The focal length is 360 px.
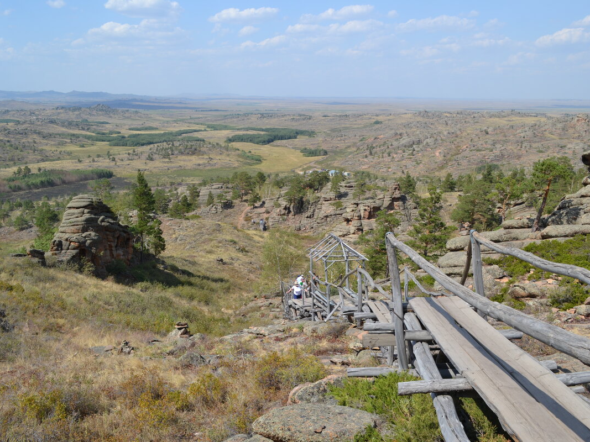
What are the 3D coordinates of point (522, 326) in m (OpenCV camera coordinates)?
(2.29, 1.07, 3.53)

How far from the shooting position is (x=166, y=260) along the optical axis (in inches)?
1393

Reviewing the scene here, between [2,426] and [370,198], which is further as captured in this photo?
[370,198]

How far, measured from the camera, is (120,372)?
916 centimetres

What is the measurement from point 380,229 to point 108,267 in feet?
76.3

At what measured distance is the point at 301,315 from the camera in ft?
65.4

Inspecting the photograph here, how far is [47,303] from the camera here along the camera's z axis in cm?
1581

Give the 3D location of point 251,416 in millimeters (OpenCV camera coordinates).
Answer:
(-753, 3398, 6196)

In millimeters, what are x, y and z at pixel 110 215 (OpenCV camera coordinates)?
(-14079, -391, 27674)

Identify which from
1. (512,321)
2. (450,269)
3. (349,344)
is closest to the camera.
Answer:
(512,321)

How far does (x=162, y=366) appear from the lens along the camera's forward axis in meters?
9.78

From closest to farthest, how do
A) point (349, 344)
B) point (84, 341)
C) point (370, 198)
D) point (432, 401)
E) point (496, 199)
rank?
point (432, 401) < point (349, 344) < point (84, 341) < point (496, 199) < point (370, 198)

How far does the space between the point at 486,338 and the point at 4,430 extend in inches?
297

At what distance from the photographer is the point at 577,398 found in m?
3.64

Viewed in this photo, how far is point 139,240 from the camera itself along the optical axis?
34.4 metres

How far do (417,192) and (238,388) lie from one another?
76.6 m

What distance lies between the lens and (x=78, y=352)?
436 inches

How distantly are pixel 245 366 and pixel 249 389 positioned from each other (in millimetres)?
1727

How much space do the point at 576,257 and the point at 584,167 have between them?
263 feet

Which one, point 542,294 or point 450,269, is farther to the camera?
point 450,269

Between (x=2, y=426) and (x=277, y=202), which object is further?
(x=277, y=202)

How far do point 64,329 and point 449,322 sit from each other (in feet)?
48.2

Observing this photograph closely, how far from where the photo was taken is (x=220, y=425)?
6.04 meters
